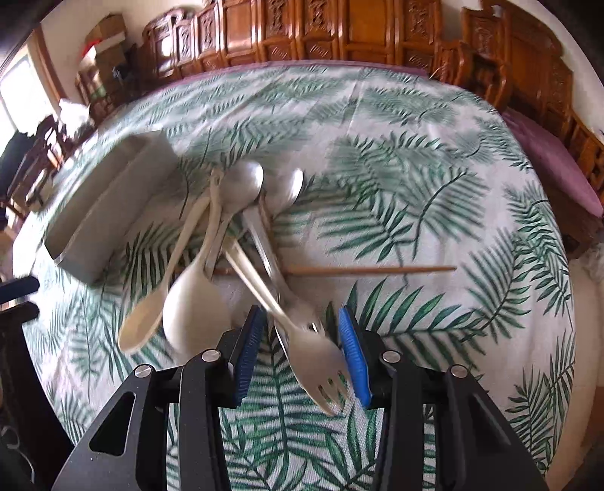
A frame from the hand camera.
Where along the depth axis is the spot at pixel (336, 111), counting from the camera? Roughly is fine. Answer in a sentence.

It's 0.28 metres away.

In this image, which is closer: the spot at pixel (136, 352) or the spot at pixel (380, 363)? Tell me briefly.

Should be the spot at pixel (380, 363).

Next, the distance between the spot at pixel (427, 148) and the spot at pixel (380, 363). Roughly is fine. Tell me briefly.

roughly 0.25 metres

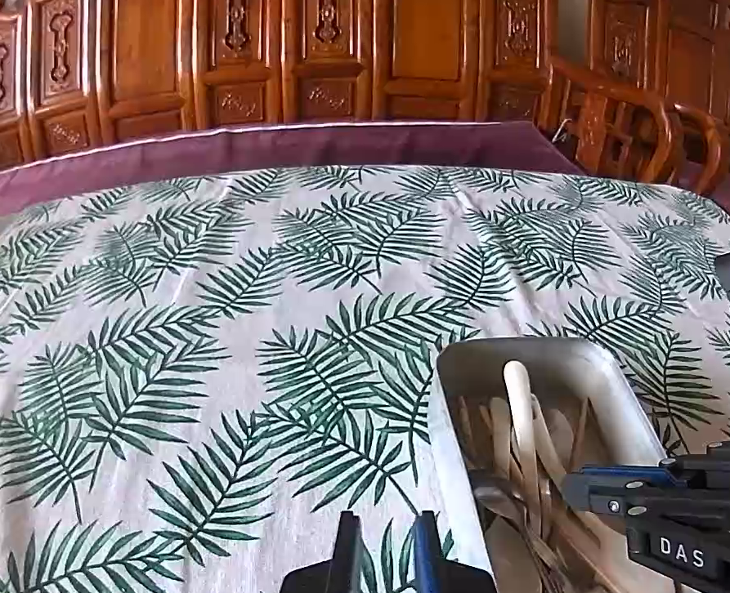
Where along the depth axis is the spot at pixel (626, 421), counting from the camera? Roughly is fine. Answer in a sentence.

It's 0.28 metres away.

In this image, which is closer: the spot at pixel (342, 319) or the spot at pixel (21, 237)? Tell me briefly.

Should be the spot at pixel (342, 319).

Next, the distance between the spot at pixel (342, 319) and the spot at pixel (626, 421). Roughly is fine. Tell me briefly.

roughly 0.23 metres

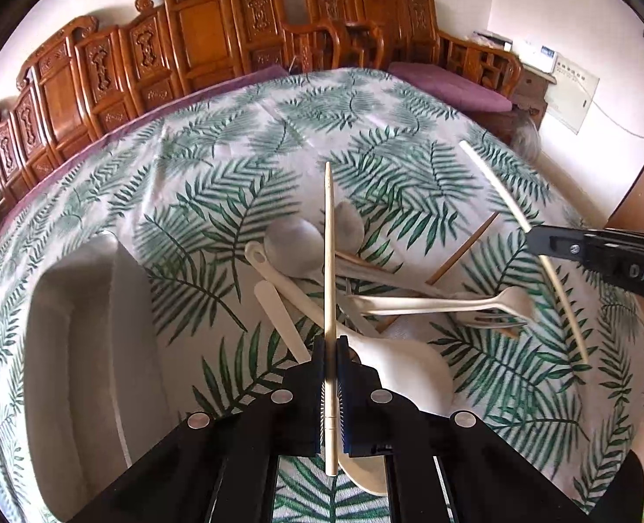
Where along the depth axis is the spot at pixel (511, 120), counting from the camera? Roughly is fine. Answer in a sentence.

It's 0.82 metres away.

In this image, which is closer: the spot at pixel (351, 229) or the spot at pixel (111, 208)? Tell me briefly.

Should be the spot at pixel (351, 229).

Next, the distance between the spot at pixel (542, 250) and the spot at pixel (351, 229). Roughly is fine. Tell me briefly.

roughly 0.14 metres

